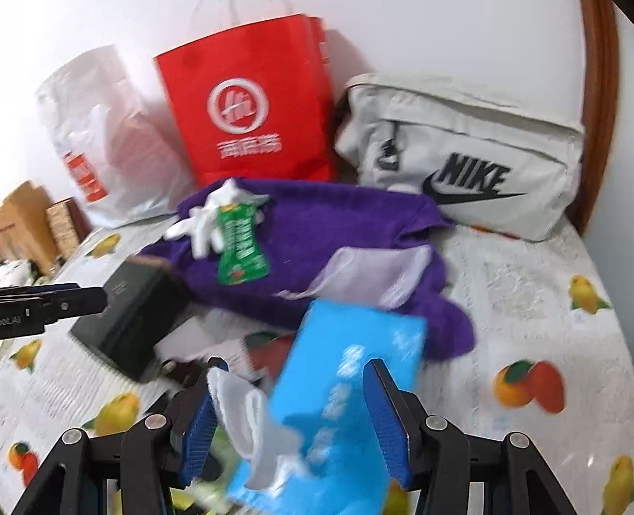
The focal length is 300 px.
quick check: the surface at (263, 338) or the surface at (79, 300) closer to cam?
The surface at (79, 300).
At which pixel can you see the blue tissue pack, and how far away, in cm? Not visible? Then just say not visible.
(338, 395), 16.4 centimetres
Tell me how far it is between the surface at (129, 130) and the surface at (422, 226). (Unit: cm)
44.4 centimetres.
